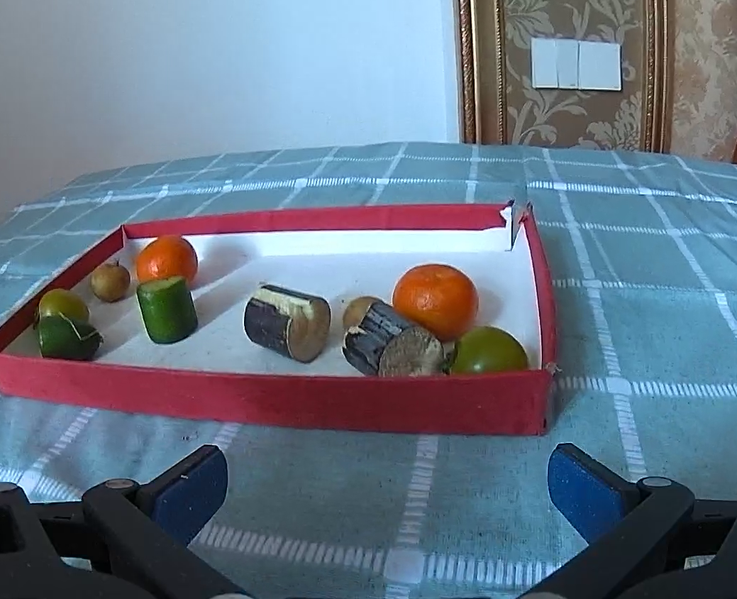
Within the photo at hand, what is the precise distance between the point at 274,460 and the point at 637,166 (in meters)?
0.534

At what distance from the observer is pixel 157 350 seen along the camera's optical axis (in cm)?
29.2

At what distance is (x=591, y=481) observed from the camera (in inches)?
3.99

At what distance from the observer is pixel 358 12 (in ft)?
2.742

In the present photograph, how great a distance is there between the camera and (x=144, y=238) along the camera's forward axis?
0.406 meters

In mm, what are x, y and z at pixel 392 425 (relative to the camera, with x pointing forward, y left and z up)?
(218, -10, -53)

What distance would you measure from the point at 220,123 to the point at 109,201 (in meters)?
0.369

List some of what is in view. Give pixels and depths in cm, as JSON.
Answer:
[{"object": "green fruit", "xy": [488, 350], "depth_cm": 21.9}, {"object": "shallow red tray", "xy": [267, 402], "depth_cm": 22.2}]

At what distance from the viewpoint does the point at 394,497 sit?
0.193 meters

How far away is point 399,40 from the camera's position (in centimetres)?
86.1

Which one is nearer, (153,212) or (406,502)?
(406,502)

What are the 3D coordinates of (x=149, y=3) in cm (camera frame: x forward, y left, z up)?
(79.8, 40.1, 54.0)

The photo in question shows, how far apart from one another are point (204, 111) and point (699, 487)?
947mm

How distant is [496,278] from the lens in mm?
331

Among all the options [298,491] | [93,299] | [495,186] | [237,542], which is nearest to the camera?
[237,542]

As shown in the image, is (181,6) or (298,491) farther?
(181,6)

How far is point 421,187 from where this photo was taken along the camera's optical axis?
515 mm

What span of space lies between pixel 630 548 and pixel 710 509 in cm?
2.6
